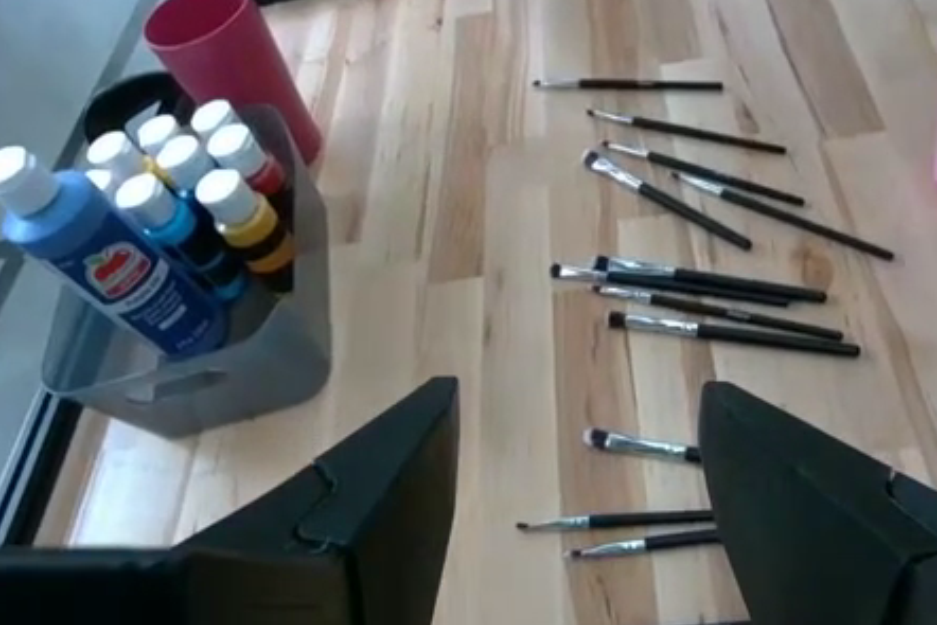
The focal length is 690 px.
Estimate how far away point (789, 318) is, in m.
0.381
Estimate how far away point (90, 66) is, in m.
2.463
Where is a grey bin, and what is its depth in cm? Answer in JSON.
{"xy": [179, 397], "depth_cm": 38.0}
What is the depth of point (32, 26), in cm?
274.7
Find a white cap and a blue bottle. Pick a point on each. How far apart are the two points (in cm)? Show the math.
White cap: at (13, 179), depth ≈ 32.8 cm
Blue bottle: at (64, 225), depth ≈ 34.4 cm
Gap in the image plane ≈ 2.5 cm
Depth gap = 34.4 - 32.8 = 1.6 cm
Straight-line distance = √(gap in the image plane² + depth gap²) = √(2.5² + 1.6²) = 3.0 cm
